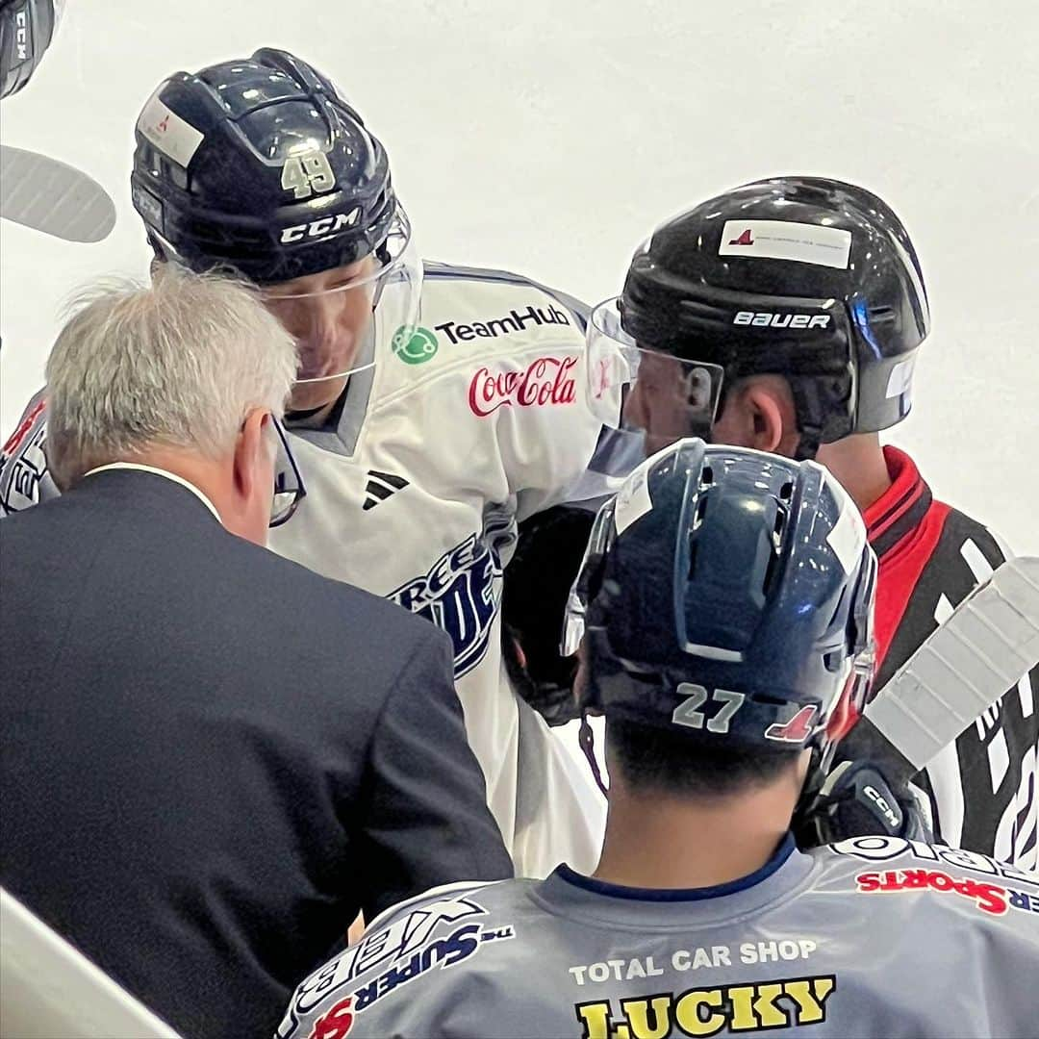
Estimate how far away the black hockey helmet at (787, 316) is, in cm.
317.9
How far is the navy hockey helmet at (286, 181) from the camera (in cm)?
331.3
